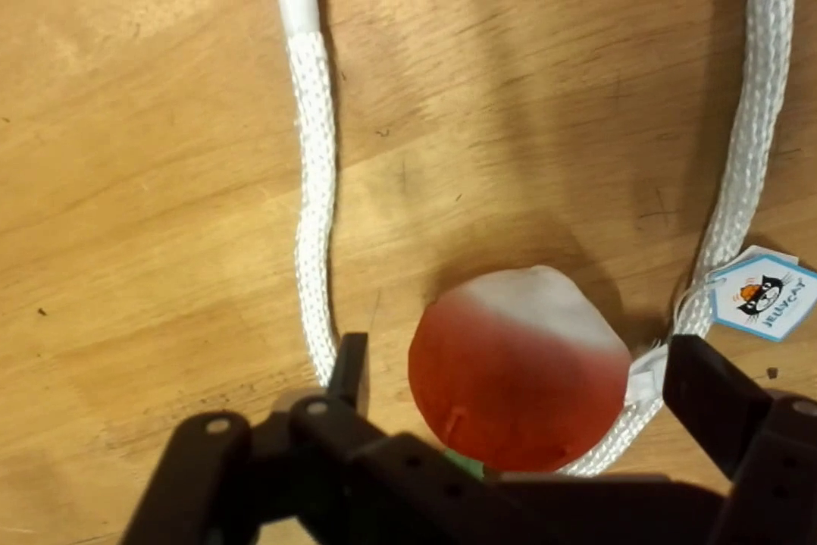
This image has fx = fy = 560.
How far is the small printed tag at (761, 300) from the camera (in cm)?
24.0
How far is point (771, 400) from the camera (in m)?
0.123
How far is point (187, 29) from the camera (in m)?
0.221
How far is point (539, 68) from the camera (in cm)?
21.0
